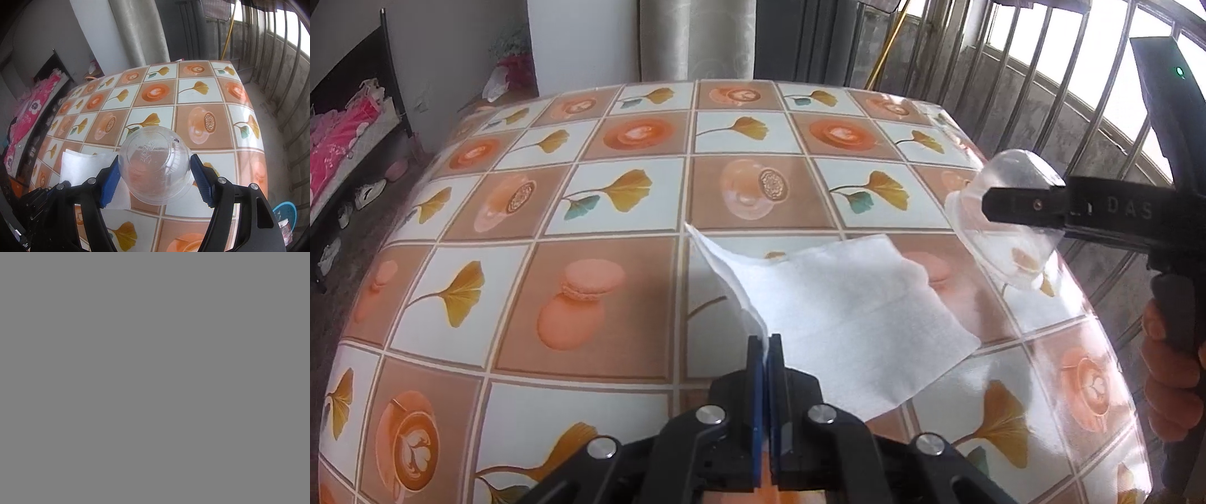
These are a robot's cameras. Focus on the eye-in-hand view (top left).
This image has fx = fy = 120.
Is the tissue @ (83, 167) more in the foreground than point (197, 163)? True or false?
false
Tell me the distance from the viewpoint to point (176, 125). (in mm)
196 mm
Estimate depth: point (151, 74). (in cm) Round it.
32 cm
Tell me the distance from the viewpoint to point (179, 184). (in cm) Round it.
11 cm
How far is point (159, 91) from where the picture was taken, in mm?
263 mm
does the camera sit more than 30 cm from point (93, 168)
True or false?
false
